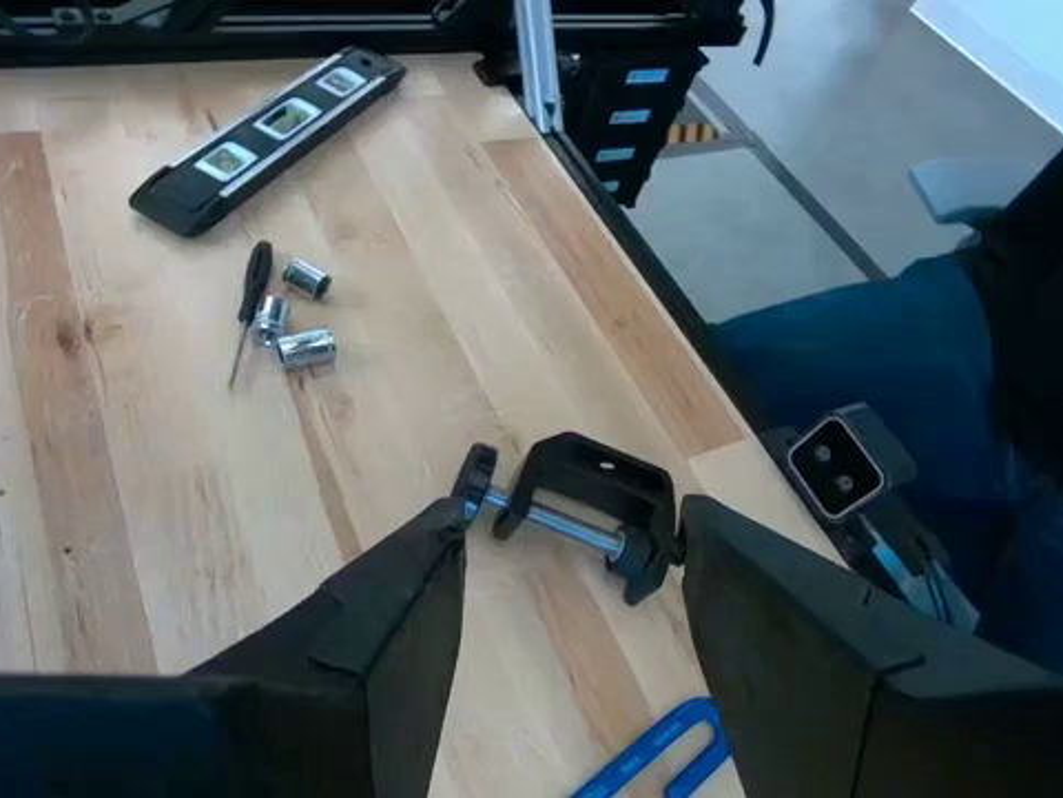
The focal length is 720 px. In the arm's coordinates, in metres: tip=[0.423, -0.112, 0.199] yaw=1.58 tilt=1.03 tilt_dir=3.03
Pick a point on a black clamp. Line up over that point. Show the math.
Black clamp: at (568, 506)
Where the gripper would land: (436, 787)
Error right in the picture ≈ 0.055 m
Error up in the picture ≈ 0.124 m
Picture right, in the arm's axes = (cos(yaw), sin(yaw)) = (cos(1.58), sin(1.58)) = (-0.009, 1.000)
Picture up, in the arm's axes = (-sin(yaw), cos(yaw)) = (-1.000, -0.009)
Move = error right * picture right + error up * picture up = 0.055 * (-0.009, 1.000) + 0.124 * (-1.000, -0.009) = (-0.124, 0.054) m
Goal = tip + move = (0.423, -0.112) + (-0.124, 0.054) = (0.299, -0.058) m
Length of the move = sqrt((-0.124)^2 + 0.054^2) = 0.135 m
Lined up to begin with (within 0.02 m)? 0.135 >= 0.02, so no
